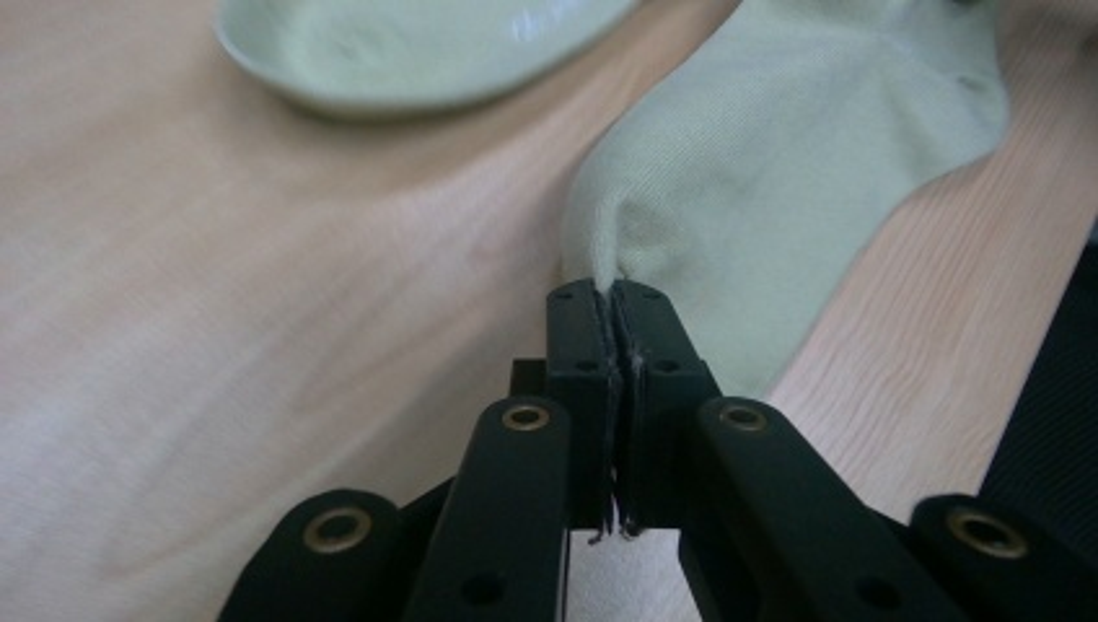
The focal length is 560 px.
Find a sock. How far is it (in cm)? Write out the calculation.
Position in the image: (837, 97)
Opposite edges: (691, 57), (876, 228)
Size in pixels = √((876 − 691)² + (228 − 57)²) = 252 px
Actual size ≈ 7.1 cm
Depth = focal length × actual size / size in pixels = 560 × 7.1 / 252 = 15.8 cm
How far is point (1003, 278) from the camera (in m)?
0.163
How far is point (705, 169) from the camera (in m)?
0.131
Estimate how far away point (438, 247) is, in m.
0.131
